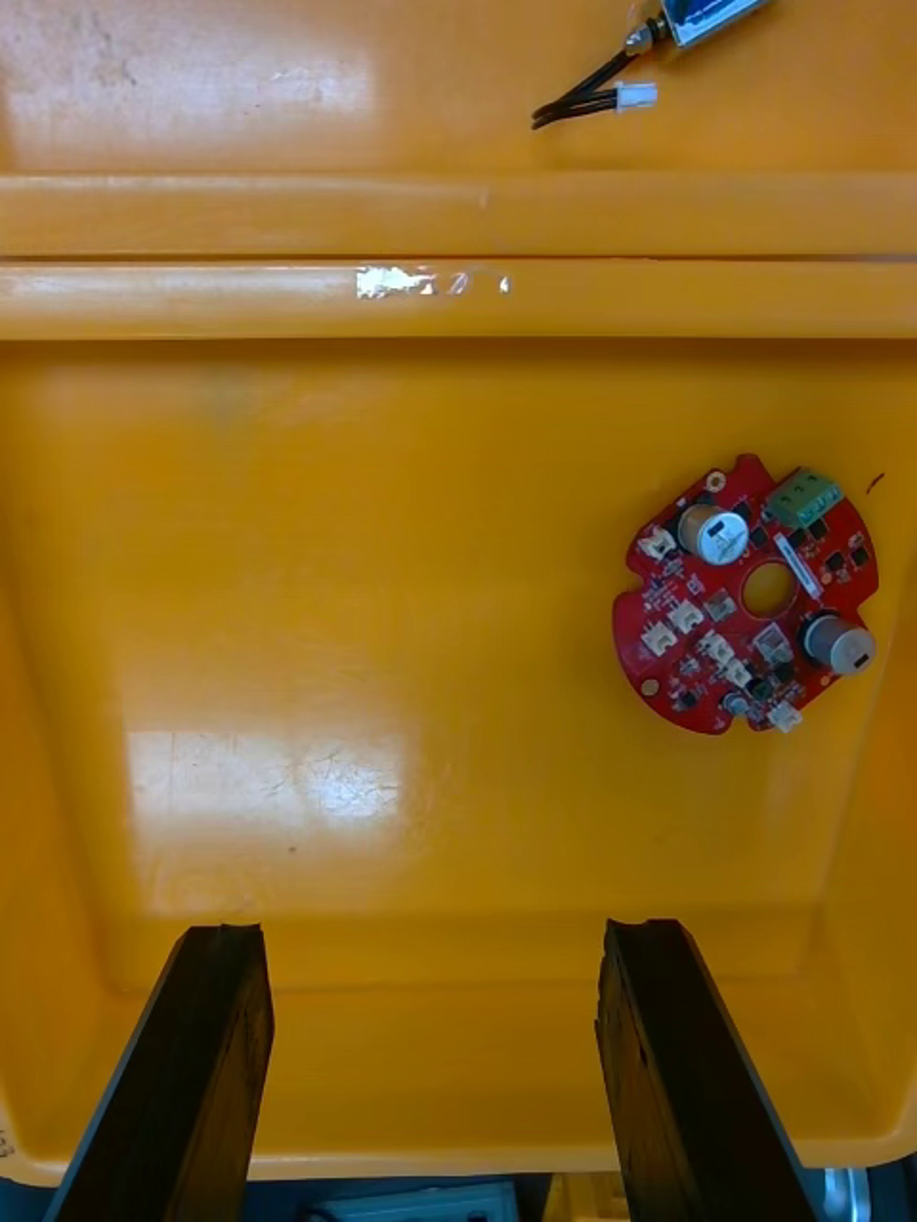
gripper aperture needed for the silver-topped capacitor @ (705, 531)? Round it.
About 0.02 meters across.
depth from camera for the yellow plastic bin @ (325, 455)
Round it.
Roughly 0.23 meters.
